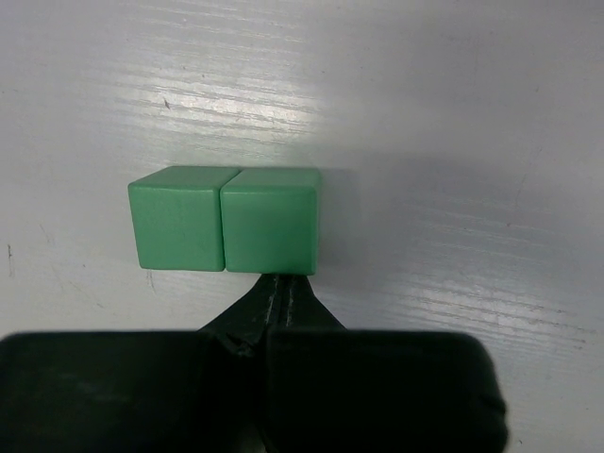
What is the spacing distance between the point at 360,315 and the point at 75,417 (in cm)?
13.6

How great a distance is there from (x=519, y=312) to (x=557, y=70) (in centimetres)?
9.1

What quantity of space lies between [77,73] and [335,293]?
129 millimetres

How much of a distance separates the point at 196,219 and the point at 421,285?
0.092 metres

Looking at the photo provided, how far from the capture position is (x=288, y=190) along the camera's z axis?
112 millimetres

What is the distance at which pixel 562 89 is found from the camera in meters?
0.121

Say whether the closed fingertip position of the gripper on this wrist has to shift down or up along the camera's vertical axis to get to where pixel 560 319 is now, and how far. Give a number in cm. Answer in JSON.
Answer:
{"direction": "down", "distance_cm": 2.0}

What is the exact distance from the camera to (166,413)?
0.099 feet

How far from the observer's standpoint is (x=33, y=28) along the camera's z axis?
0.427 ft

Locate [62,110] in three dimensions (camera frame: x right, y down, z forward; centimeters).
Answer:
(-9.1, -4.5, 13.9)

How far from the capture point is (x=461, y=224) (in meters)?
0.139

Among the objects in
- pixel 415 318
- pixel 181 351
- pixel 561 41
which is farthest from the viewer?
pixel 415 318

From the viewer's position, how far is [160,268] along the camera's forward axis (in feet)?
0.404

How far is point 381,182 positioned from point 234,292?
7.6 centimetres

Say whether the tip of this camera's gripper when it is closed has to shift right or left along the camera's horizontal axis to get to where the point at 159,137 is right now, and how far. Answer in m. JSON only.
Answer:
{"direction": "left", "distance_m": 0.047}

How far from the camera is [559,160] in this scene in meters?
0.128

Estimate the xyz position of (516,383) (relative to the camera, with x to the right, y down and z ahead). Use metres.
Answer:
(0.094, 0.068, 0.161)

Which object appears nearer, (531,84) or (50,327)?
(531,84)

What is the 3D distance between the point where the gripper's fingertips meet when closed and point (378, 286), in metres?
0.038

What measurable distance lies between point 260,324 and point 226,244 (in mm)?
41

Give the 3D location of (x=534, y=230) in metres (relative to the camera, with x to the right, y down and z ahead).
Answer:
(0.087, 0.000, 0.138)

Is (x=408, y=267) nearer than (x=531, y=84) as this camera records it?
No

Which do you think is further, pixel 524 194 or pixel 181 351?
pixel 524 194

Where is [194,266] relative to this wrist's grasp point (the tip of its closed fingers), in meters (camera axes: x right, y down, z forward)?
(-0.029, -0.005, -0.028)

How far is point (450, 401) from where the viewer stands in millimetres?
30

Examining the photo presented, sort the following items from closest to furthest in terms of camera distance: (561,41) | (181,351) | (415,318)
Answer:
(181,351) → (561,41) → (415,318)

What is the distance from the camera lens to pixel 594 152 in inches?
4.98
